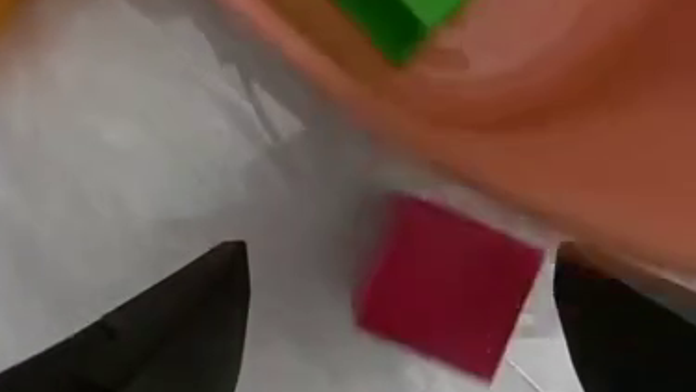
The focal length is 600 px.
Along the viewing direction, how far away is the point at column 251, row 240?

It's 157mm away.

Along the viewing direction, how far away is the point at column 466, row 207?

It's 156mm away.

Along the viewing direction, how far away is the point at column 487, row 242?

It's 126mm away.

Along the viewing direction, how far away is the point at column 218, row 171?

It's 157mm away.

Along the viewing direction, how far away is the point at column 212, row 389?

It's 86mm away.

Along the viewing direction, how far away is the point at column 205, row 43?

It's 155mm away.

